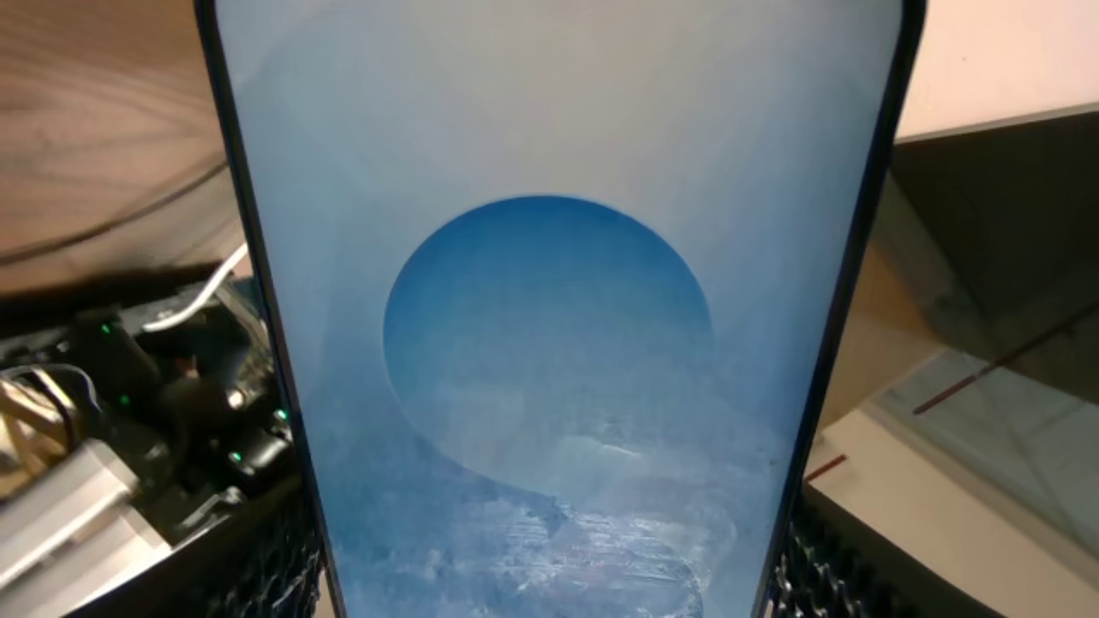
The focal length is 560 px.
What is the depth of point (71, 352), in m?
0.44
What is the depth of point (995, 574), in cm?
236.8
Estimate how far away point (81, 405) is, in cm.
43.8
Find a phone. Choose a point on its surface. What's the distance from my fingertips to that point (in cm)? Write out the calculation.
Where the fingertips would meet: at (548, 507), depth ~ 9.5 cm
Phone: at (558, 181), depth ~ 6.8 cm
Forward = object depth - fingertip depth = 6.8 - 9.5 = -2.7 cm
Right of the fingertips ~ 0.2 cm
Down from the fingertips ~ -4.9 cm
Distance = sqrt(forward**2 + right**2 + down**2) = sqrt((-2.7)**2 + 0.2**2 + (-4.9)**2) = 5.6 cm
